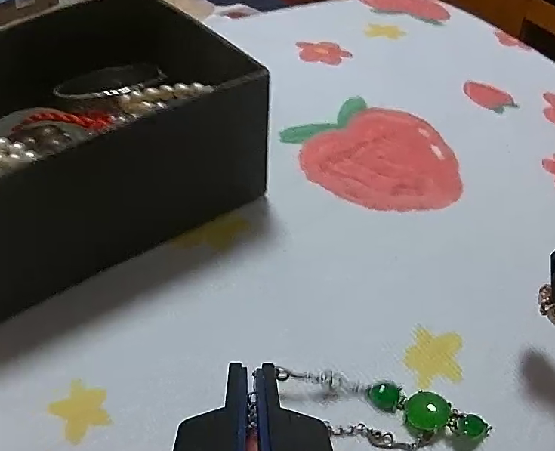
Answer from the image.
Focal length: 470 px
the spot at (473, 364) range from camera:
141 mm
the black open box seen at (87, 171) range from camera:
127 mm
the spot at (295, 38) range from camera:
294 mm
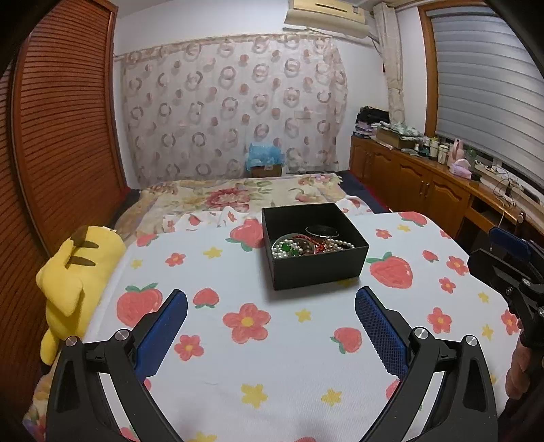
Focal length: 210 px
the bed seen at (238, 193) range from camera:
1245 mm
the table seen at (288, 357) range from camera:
192 mm
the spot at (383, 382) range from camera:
152 mm
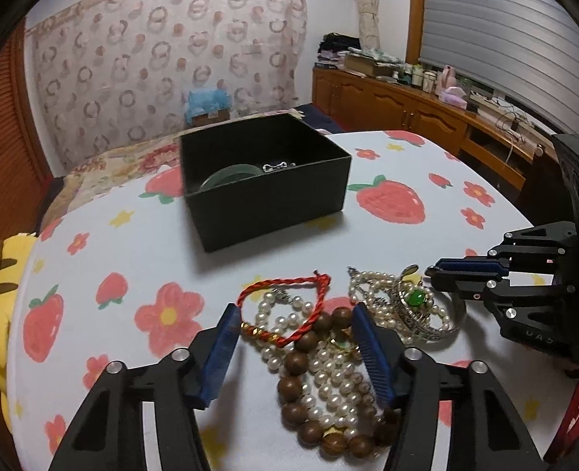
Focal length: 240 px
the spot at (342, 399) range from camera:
106 mm
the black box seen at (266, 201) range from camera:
172 mm
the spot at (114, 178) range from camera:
843 mm
